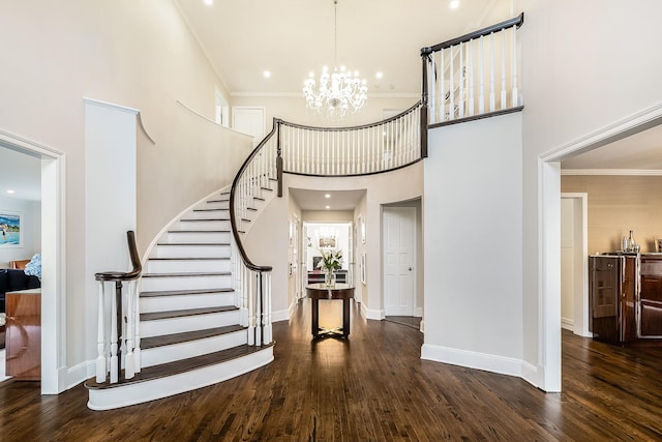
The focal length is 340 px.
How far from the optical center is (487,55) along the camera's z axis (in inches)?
198

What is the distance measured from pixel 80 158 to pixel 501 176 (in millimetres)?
4263

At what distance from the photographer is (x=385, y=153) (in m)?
6.14

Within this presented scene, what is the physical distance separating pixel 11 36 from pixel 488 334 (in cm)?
503

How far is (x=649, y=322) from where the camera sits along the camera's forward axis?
4512 mm

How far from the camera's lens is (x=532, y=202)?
11.0ft

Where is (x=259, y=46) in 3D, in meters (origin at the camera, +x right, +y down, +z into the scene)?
(-1.38, -3.35, 6.45)

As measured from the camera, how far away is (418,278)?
6289 mm

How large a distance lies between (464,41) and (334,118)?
4888 mm

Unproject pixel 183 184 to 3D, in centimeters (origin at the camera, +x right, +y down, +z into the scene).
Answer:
(-244, -60, 556)

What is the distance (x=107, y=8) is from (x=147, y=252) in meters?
2.83

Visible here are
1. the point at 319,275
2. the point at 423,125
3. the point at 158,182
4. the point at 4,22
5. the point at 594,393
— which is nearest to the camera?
the point at 4,22

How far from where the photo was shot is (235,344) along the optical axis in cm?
373

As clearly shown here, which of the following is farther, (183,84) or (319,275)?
(319,275)

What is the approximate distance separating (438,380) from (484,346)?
2.36 feet

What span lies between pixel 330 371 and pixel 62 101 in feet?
12.0

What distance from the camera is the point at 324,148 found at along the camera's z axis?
681 centimetres

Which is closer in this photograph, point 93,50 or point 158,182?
point 93,50

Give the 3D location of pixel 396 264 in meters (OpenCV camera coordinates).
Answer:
(1.26, 0.83, 6.45)

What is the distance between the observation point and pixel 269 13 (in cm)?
546

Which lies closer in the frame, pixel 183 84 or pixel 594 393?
pixel 594 393

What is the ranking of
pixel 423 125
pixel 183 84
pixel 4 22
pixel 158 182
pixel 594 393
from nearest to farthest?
pixel 4 22, pixel 594 393, pixel 423 125, pixel 158 182, pixel 183 84

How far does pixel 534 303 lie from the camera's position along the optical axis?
3289mm
